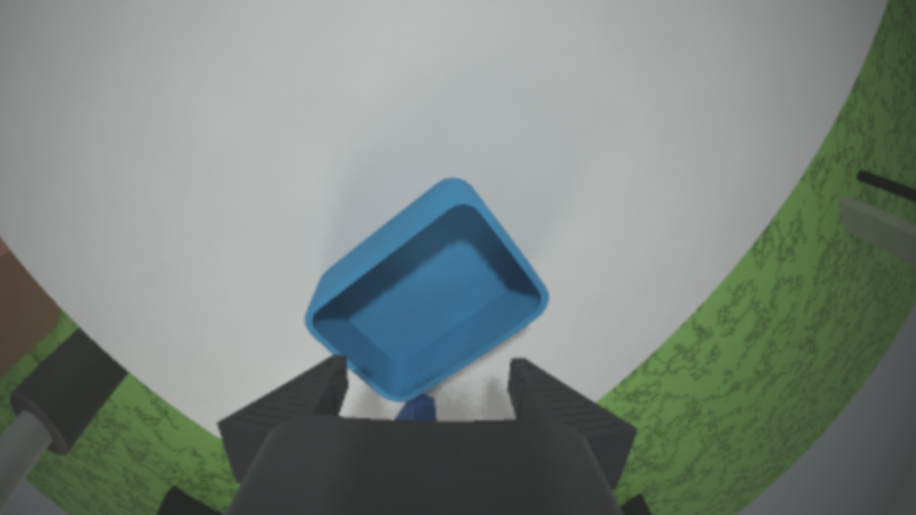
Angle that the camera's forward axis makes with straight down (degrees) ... 25
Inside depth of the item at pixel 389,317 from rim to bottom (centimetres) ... 3
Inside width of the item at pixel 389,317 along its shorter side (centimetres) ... 7
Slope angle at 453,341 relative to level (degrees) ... 89
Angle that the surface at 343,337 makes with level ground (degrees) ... 90
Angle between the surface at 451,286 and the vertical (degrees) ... 90
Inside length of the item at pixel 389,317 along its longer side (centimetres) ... 9
